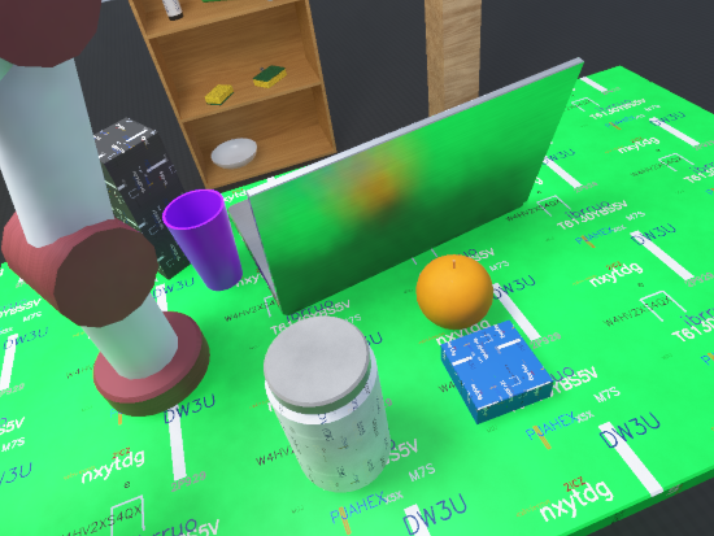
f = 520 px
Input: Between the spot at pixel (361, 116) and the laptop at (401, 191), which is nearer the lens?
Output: The laptop at (401, 191)
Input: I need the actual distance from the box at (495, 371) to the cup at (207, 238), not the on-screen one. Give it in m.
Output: Approximately 0.337 m
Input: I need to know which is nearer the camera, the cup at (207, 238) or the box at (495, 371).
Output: The box
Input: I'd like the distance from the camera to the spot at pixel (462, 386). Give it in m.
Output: Approximately 0.492 m
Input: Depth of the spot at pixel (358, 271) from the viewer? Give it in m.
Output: Approximately 0.611 m
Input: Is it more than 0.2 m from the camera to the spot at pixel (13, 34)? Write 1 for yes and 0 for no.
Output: 1
